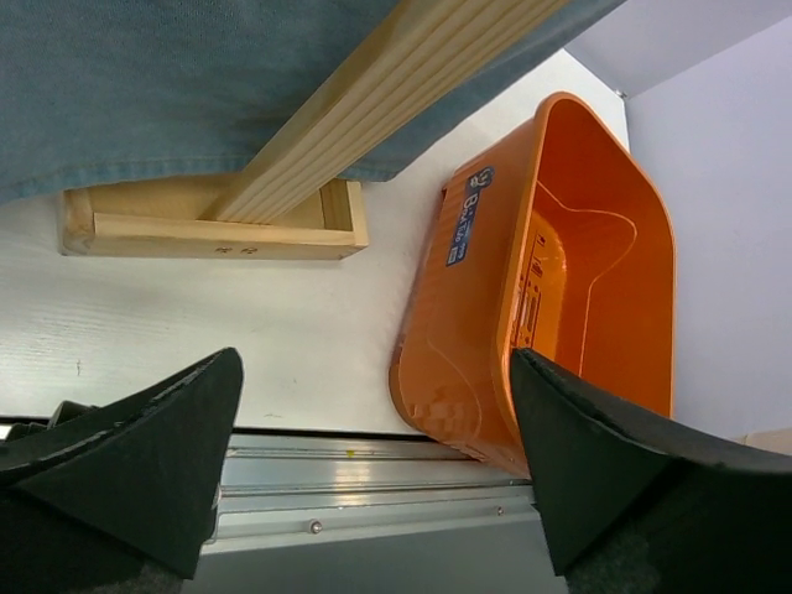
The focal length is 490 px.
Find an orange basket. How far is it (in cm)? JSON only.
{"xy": [551, 253], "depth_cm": 69.0}
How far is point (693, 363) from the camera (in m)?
0.89
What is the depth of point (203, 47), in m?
0.22
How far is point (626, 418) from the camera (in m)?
0.09
